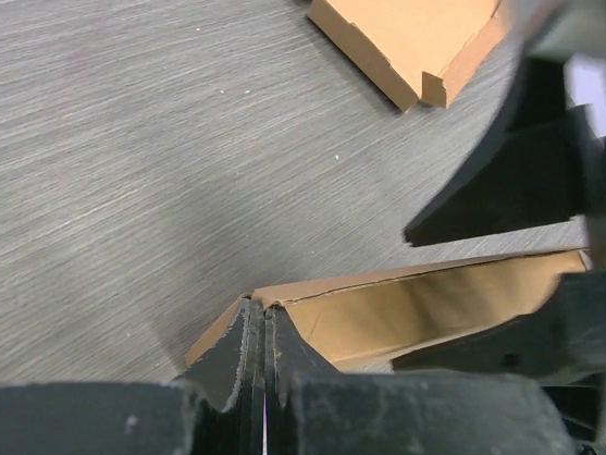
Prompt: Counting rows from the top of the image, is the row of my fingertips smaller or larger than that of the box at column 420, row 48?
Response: Larger.

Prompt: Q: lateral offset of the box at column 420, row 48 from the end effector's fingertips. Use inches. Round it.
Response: Right by 6 in.

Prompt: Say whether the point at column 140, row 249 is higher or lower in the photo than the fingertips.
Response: Higher.

